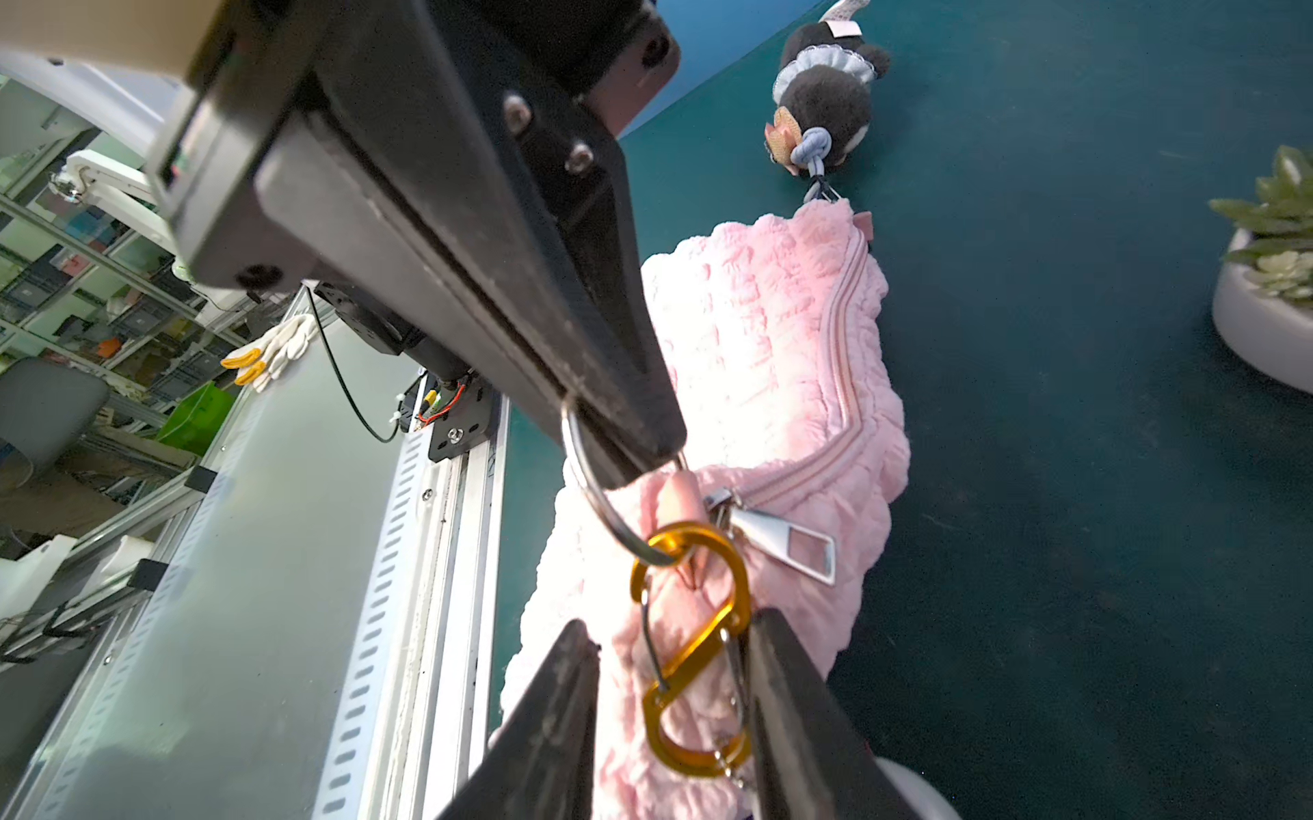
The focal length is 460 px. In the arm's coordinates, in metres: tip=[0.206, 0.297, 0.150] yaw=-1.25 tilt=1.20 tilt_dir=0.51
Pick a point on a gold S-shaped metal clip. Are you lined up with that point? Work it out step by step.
Gold S-shaped metal clip: pixel (688, 653)
Where the gripper would land if it went straight down: (663, 655)
Gap right in the image ≈ 0.006 m
Gap up in the image ≈ -0.001 m
Image right, in the arm's axes = (cos(yaw), sin(yaw)) = (cos(-1.25), sin(-1.25)) = (0.315, -0.949)
Image up, in the arm's axes = (-sin(yaw), cos(yaw)) = (0.949, 0.315)
Move = gap right × image right + gap up × image up = 0.006 × (0.315, -0.949) + (-0.001) × (0.949, 0.315) = (0.001, -0.006) m
Goal = tip + move = (0.206, 0.297) + (0.001, -0.006) = (0.207, 0.291) m
Length of the move = √(0.001² + (-0.006)²) = 0.006 m
Lined up (within 0.02 m)? 0.006 < 0.02, so yes
